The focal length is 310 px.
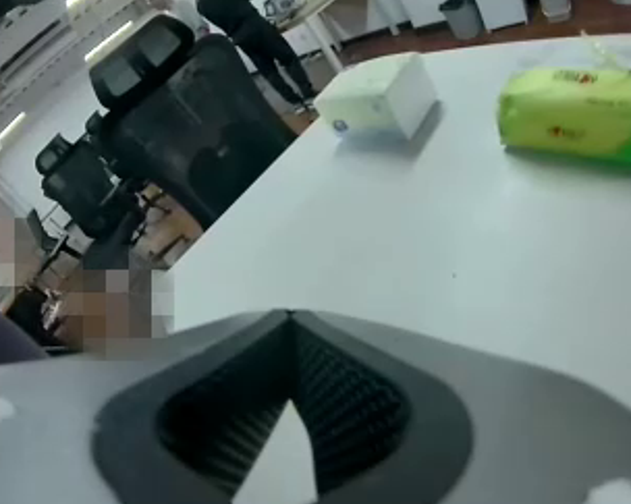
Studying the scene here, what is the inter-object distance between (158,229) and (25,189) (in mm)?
3007

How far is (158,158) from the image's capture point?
2.902ft

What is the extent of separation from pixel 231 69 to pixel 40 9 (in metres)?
4.66

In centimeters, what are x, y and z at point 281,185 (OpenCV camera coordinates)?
(-5.3, -10.1, 47.5)

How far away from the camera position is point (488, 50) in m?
0.37

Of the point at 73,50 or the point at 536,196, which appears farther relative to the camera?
the point at 73,50

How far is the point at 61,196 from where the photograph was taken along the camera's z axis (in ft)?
6.20

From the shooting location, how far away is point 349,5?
2.56m

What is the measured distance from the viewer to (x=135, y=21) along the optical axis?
351.3 cm

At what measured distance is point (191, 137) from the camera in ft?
2.97

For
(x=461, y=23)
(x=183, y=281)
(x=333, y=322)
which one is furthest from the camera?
(x=461, y=23)

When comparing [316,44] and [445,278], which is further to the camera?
[316,44]

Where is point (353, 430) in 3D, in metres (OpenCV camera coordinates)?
(0.011, 0.050, 0.087)

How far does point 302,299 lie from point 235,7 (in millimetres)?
2644

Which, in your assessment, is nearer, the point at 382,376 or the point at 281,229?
the point at 382,376

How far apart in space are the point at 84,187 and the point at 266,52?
1862 mm

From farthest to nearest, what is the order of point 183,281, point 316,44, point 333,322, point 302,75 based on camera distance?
point 316,44 → point 302,75 → point 183,281 → point 333,322

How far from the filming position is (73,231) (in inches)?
140.89

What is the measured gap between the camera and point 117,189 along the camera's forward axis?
75.95 inches

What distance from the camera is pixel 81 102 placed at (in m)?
3.59

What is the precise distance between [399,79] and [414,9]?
2.62 meters

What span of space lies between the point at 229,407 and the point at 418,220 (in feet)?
0.83

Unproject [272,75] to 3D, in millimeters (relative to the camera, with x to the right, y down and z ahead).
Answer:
(-381, -1561, 2468)
